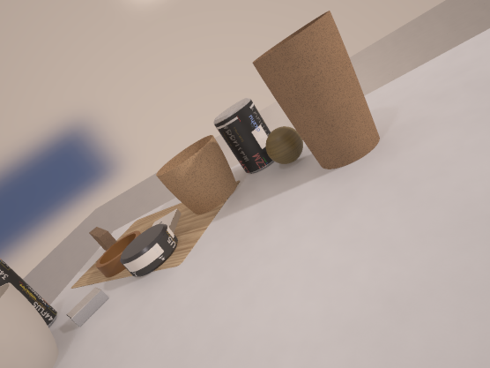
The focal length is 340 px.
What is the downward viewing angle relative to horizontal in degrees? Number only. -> 18
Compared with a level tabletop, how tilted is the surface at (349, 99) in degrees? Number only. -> 86
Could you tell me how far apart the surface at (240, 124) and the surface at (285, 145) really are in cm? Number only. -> 9.2
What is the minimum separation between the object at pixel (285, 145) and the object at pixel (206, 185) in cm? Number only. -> 7.2
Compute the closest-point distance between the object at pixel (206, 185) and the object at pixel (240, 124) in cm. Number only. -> 1.3
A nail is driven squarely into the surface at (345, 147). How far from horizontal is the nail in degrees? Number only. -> 5
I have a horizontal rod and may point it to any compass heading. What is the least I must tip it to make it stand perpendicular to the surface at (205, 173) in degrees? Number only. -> 7
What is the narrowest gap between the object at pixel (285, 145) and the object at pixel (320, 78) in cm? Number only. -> 3.4
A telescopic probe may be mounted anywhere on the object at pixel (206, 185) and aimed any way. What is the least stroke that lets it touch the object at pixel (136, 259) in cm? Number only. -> 5.1
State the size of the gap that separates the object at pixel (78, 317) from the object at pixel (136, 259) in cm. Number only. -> 4.4
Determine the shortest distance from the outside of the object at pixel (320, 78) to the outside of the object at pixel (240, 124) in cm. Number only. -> 10.6
